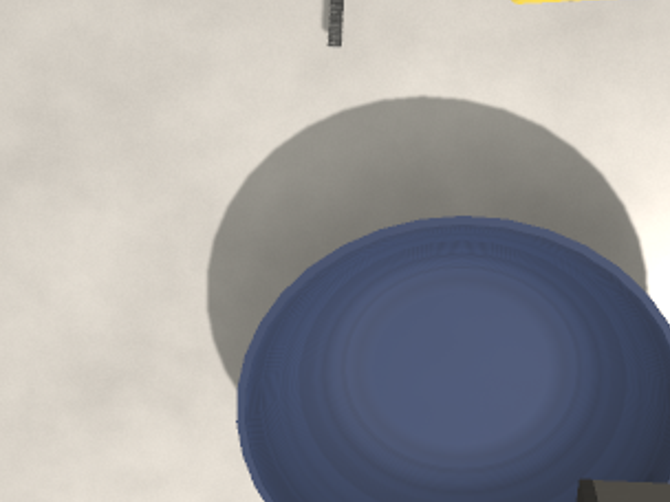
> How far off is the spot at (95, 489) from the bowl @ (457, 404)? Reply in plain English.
distance from the bowl @ (457, 404) to the spot at (95, 489) is roughly 6.0in
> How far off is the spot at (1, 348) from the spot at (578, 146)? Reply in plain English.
distance from the spot at (578, 146) to the spot at (1, 348) is roughly 9.2in
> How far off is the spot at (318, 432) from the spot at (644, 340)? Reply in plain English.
distance from the spot at (644, 340) to the spot at (318, 432) is roughly 5.0in
